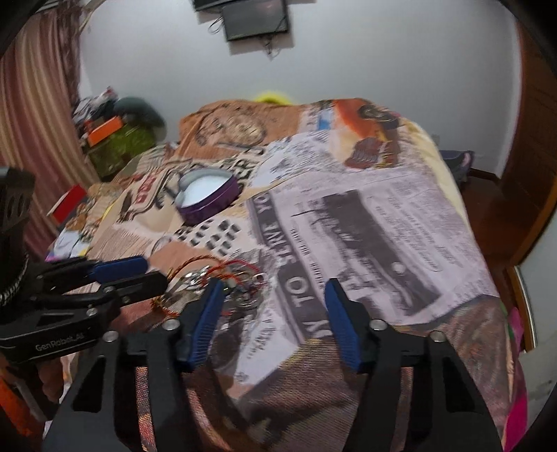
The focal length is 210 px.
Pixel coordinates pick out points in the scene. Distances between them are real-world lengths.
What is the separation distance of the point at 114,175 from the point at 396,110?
2.158 metres

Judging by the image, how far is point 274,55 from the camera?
3.350ft

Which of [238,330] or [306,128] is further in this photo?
[306,128]

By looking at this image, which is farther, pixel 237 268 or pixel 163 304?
pixel 237 268

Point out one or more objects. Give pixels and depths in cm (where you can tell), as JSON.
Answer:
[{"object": "orange box", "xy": [104, 129], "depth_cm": 104.2}, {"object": "striped curtain", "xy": [35, 122]}, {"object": "jewelry", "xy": [223, 278]}, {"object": "tin", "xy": [207, 198], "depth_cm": 28.1}]

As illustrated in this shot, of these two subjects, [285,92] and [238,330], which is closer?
[238,330]

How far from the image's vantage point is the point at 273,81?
116.0cm

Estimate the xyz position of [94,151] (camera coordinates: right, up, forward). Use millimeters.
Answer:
(-1366, 610, 1153)

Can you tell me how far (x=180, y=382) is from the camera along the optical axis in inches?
1.98

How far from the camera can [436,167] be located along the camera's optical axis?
0.379 metres

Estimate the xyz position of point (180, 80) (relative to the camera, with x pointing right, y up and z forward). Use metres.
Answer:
(-0.667, 1.093, 1.191)

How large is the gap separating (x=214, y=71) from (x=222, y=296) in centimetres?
155.9

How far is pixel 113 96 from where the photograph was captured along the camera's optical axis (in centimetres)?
108.2

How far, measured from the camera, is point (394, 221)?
0.226m

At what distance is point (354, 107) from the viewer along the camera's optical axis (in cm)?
60.6

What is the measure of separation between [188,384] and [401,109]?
1639 mm

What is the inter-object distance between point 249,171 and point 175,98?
1.478 metres

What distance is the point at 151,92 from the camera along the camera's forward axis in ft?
4.116
